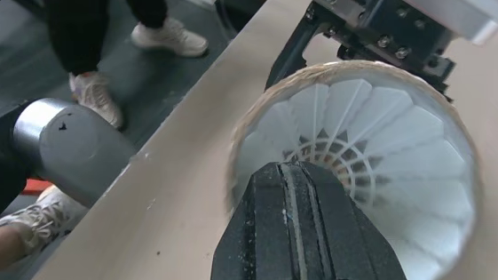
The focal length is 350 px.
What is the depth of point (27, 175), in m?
0.356
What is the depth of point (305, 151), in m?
0.119
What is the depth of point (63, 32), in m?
0.881
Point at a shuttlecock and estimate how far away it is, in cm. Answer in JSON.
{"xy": [375, 149], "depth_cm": 11.8}
